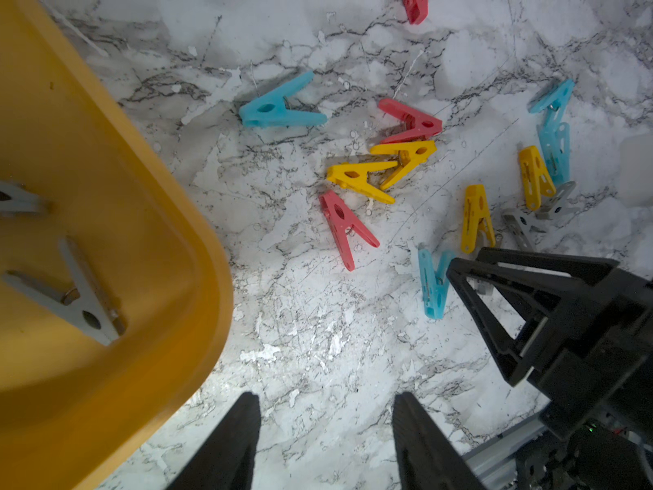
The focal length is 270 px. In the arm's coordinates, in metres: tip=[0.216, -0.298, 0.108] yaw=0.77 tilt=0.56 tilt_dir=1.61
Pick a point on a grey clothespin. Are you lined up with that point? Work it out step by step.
Grey clothespin: pixel (81, 305)
Going straight down, the gripper lands at: (265, 320)
Error right in the picture ≈ -0.094 m
Error up in the picture ≈ 0.022 m
Picture right, in the arm's axes = (cos(yaw), sin(yaw)) = (cos(0.77), sin(0.77)) = (0.718, 0.696)
Picture up, in the arm's axes = (-sin(yaw), cos(yaw)) = (-0.696, 0.718)
Move = error right * picture right + error up * picture up = -0.094 * (0.718, 0.696) + 0.022 * (-0.696, 0.718) = (-0.083, -0.050) m
Goal = tip + move = (0.216, -0.298) + (-0.083, -0.050) = (0.133, -0.348) m
Distance to move = sqrt((-0.083)^2 + (-0.050)^2) = 0.097 m
Lined up (within 0.02 m)? 0.097 >= 0.02, so no
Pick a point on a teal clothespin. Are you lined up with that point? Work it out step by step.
Teal clothespin: pixel (265, 113)
Going straight down, the gripper lands at: (265, 320)
Error right in the picture ≈ 0.000 m
Error up in the picture ≈ 0.122 m
Picture right, in the arm's axes = (cos(yaw), sin(yaw)) = (cos(0.77), sin(0.77)) = (0.718, 0.696)
Picture up, in the arm's axes = (-sin(yaw), cos(yaw)) = (-0.696, 0.718)
Move = error right * picture right + error up * picture up = 0.000 * (0.718, 0.696) + 0.122 * (-0.696, 0.718) = (-0.085, 0.088) m
Goal = tip + move = (0.216, -0.298) + (-0.085, 0.088) = (0.131, -0.210) m
Distance to move = sqrt((-0.085)^2 + 0.088^2) = 0.122 m
Lined up (within 0.02 m)? 0.122 >= 0.02, so no
